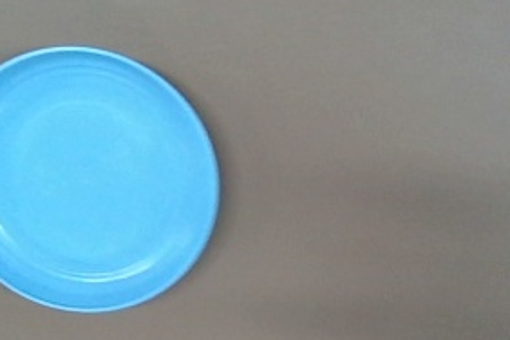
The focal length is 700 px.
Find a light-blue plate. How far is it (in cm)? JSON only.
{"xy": [80, 172], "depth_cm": 52.6}
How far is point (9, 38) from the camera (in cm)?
49.5
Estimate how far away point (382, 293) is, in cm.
57.6
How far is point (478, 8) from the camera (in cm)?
50.0
